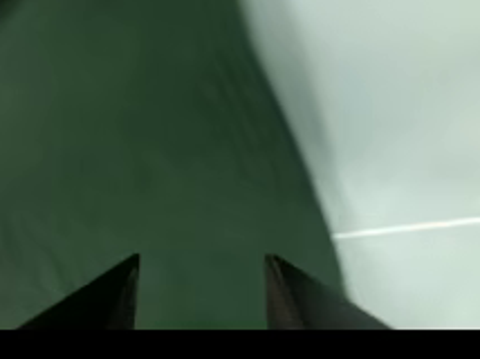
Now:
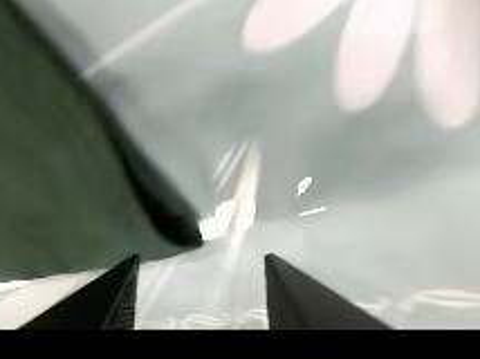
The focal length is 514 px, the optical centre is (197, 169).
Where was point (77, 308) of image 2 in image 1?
on the gripper
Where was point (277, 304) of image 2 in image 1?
on the gripper
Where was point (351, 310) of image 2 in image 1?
on the gripper
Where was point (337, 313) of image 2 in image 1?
on the gripper
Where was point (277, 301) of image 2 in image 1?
on the gripper
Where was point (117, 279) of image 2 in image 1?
on the gripper
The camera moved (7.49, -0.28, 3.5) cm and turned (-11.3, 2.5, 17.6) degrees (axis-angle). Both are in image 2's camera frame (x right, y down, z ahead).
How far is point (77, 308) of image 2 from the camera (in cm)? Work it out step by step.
Same point in image 1: it moves with the camera, so can't triangulate
Estimated depth ≈ 14.1 cm
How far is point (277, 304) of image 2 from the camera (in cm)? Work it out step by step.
Same point in image 1: it moves with the camera, so can't triangulate
Estimated depth ≈ 17.6 cm
